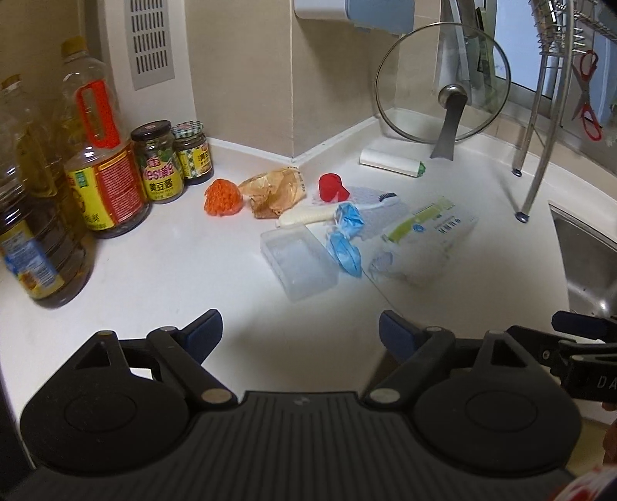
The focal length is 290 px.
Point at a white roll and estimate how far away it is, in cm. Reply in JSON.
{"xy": [390, 162], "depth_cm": 49.0}
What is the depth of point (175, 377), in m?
0.066
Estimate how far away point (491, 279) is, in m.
0.300
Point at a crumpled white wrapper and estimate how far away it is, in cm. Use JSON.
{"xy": [393, 262], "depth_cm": 28.6}
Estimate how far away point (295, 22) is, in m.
0.278
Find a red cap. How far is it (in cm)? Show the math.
Position in the image: (332, 188)
Endpoints: (318, 190), (343, 186)
Apparent span = sqrt((343 - 318)^2 + (190 - 186)^2) = 25 px
Actual span ≈ 3.5 cm
Distance from the camera = focal length * actual span / apparent span = 290 * 3.5 / 25 = 40.6 cm
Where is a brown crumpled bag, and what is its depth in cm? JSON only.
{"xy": [276, 189], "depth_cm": 35.5}
